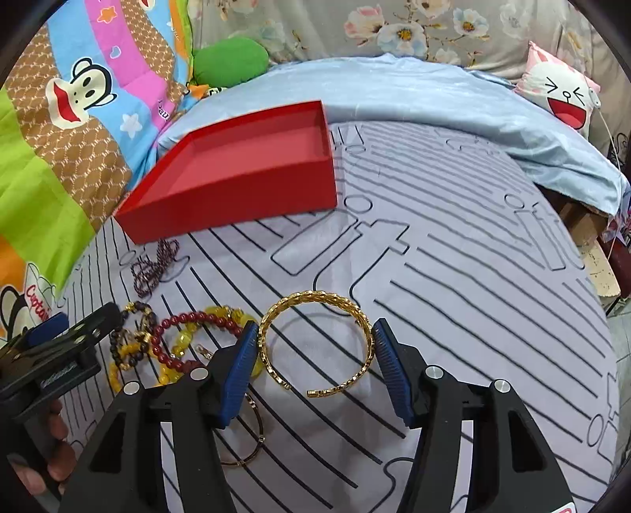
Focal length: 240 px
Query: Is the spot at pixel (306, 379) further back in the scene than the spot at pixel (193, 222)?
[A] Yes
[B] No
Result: [B] No
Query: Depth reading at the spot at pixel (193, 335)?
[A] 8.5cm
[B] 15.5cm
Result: [B] 15.5cm
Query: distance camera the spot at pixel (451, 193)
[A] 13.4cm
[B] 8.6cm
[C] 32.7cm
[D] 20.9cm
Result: [D] 20.9cm
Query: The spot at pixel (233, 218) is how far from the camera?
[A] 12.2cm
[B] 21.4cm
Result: [B] 21.4cm
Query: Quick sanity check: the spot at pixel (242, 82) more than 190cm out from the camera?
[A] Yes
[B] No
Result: [B] No
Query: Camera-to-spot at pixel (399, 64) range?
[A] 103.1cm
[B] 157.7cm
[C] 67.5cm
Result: [C] 67.5cm
